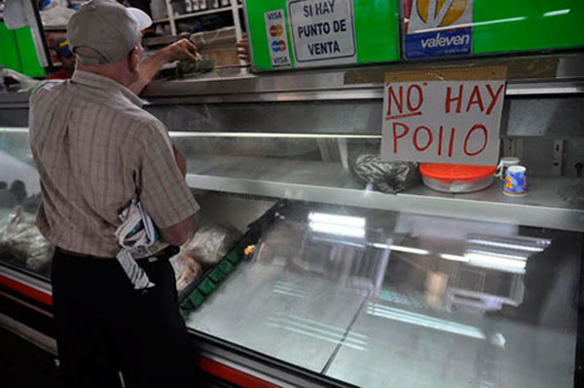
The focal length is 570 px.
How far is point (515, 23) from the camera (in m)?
1.421
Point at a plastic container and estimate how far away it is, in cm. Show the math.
Pixel: (456, 176)
Opposite edges: (421, 175), (493, 178)
Size in pixels = sqrt((493 - 421)^2 + (178 - 175)^2) = 72 px
Real size ≈ 23.5 cm
Depth = focal length * real size / size in pixels = 570 * 23.5 / 72 = 186.0 cm
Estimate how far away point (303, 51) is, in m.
1.707
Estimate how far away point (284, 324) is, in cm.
206.1
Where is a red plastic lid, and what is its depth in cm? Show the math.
Pixel: (456, 172)
Opposite edges: (419, 171), (493, 173)
Size in pixels = sqrt((493 - 419)^2 + (173 - 171)^2) = 74 px
Real size ≈ 24.3 cm
Depth = focal length * real size / size in pixels = 570 * 24.3 / 74 = 187.2 cm
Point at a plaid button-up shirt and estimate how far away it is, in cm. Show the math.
Pixel: (99, 164)
Opposite edges: (64, 82), (160, 246)
Size in pixels = sqrt((160 - 64)^2 + (246 - 82)^2) = 190 px
Real size ≈ 57.9 cm
Depth = focal length * real size / size in pixels = 570 * 57.9 / 190 = 173.7 cm
